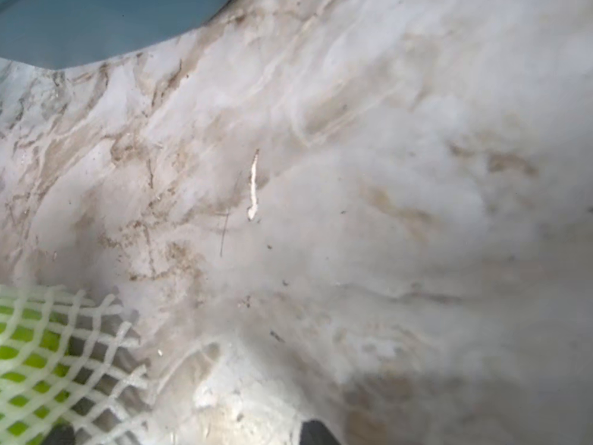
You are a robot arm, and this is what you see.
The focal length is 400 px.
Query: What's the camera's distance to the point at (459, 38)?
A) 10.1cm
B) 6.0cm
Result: A)
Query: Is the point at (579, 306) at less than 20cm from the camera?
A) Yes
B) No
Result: A)
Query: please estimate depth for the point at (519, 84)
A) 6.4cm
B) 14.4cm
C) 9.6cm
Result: C)
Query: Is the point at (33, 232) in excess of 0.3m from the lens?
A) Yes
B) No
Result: B)
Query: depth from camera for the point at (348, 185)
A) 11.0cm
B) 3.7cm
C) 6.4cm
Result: A)
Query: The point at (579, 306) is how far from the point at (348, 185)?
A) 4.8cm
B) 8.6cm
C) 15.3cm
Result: A)
